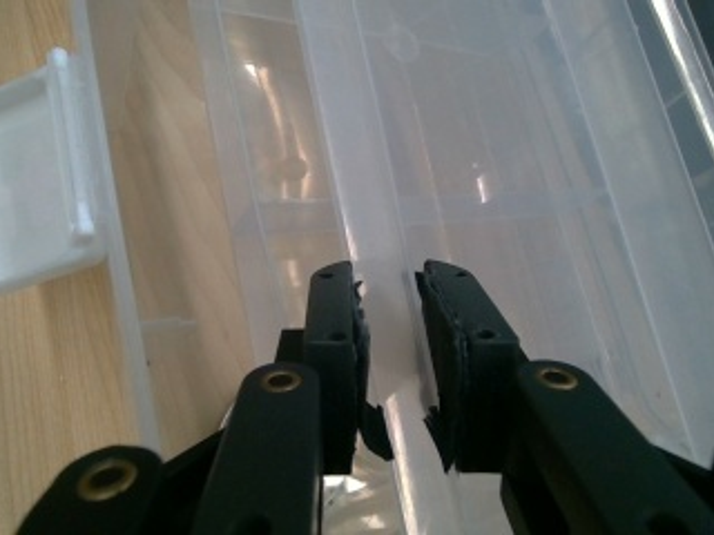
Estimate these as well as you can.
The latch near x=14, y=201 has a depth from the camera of 0.16 meters.
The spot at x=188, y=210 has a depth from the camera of 0.25 meters.
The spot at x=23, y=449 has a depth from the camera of 0.19 meters.
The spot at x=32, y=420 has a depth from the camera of 0.20 meters.
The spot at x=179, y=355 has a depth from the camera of 0.23 meters.
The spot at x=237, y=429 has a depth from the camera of 0.06 meters.
